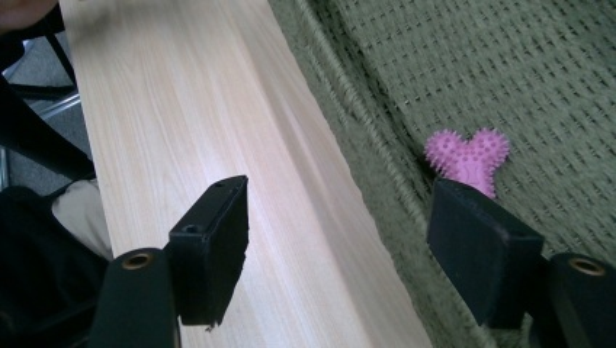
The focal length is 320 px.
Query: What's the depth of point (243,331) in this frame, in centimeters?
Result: approximately 24.9 centimeters
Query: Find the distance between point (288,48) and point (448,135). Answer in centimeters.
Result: approximately 18.5 centimeters
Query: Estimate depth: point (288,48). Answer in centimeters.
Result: approximately 32.7 centimeters
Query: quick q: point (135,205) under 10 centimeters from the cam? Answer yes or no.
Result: no
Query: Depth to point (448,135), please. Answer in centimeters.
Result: approximately 23.6 centimeters
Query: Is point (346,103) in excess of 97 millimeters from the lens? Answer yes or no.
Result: yes
